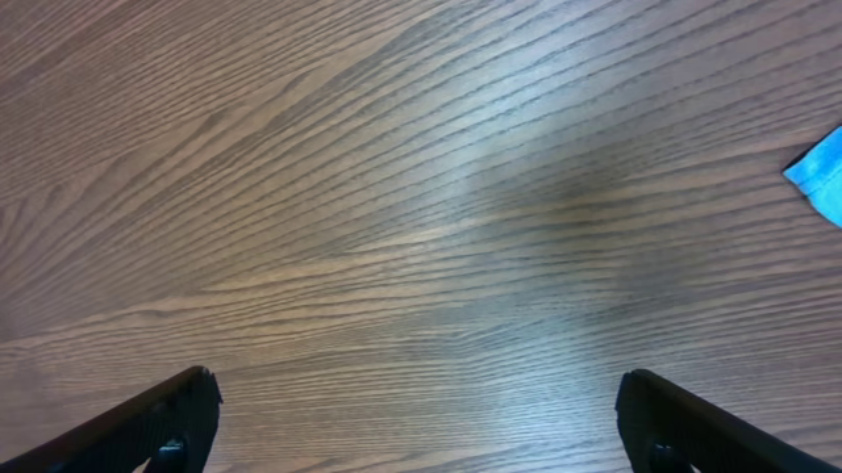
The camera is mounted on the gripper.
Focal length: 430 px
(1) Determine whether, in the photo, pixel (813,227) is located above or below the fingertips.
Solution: above
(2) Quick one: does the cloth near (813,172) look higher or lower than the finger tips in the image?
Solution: higher
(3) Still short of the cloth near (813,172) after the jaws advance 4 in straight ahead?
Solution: yes
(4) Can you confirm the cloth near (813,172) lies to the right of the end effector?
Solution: yes
